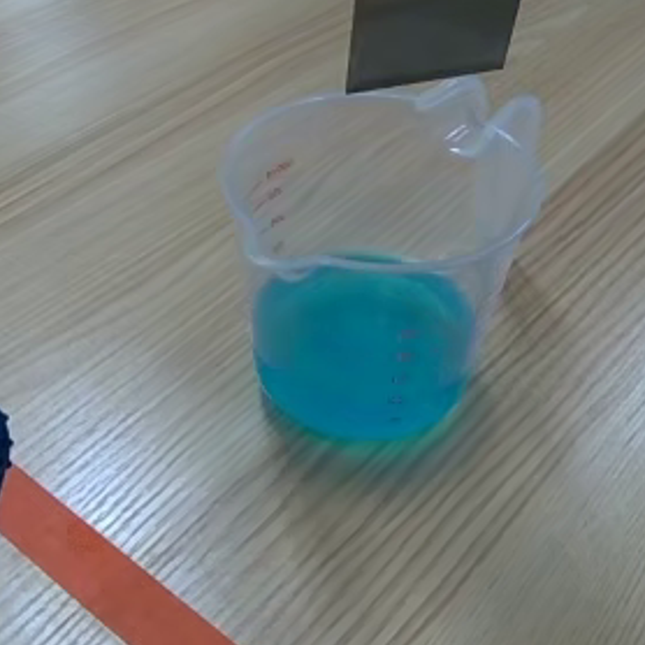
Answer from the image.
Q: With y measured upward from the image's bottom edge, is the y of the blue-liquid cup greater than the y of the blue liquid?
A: yes
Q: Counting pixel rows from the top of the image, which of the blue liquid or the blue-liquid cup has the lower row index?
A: the blue-liquid cup
